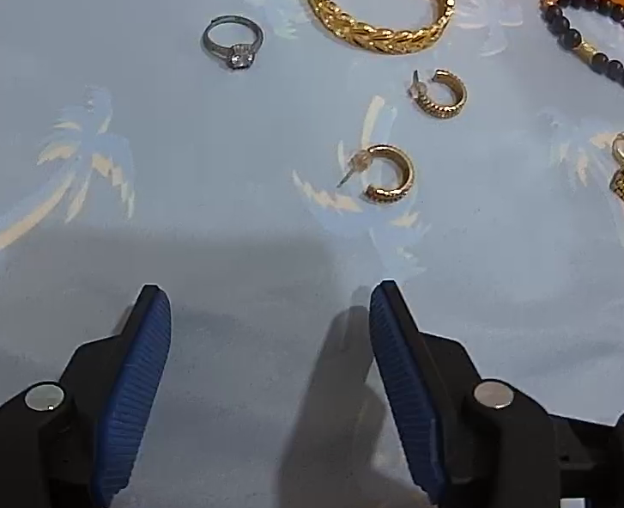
- From this vantage point, how far off is the point at <438, 29> in m? Return JSON.
- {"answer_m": 0.175}
- Is the point at <466, 376> further back in the scene than the point at <172, 41>? Return JSON.
- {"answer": false}
- The point at <494, 426> closer than the point at <59, 43>? Return JSON.
- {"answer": true}
- For my depth test, please say which of the point at <204, 318> and the point at <482, 231> is the farther object. Return JSON.
- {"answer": "point at <482, 231>"}
- From the point at <438, 29>, how far is the point at <466, 376> in m? Return JSON.
- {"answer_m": 0.133}
